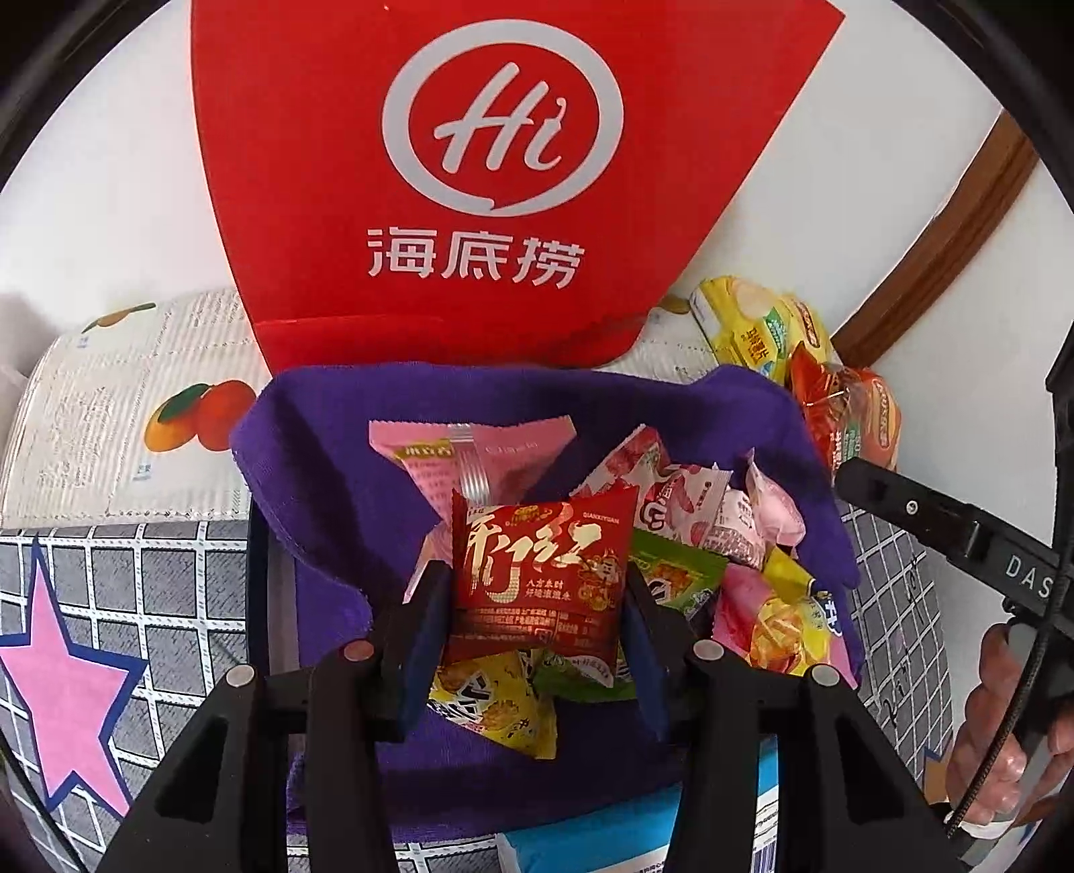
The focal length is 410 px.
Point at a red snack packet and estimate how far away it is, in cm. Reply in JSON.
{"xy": [542, 571], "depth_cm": 10.2}
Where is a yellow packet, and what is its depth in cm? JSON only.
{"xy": [751, 326], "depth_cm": 28.4}
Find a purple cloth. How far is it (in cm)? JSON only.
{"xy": [348, 514], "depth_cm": 18.3}
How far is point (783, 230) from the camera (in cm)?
30.1
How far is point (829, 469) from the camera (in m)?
0.251
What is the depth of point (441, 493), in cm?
14.0
